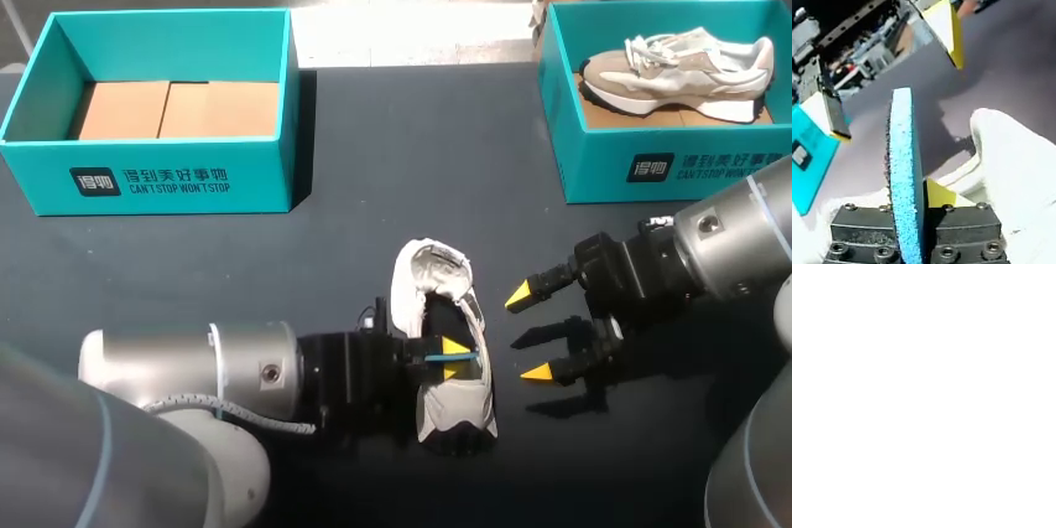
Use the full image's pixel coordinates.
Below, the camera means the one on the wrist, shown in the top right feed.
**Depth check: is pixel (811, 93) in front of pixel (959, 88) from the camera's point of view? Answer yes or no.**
Yes

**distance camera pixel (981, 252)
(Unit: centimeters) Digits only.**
7.6

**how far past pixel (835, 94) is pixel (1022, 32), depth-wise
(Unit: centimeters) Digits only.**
25.3

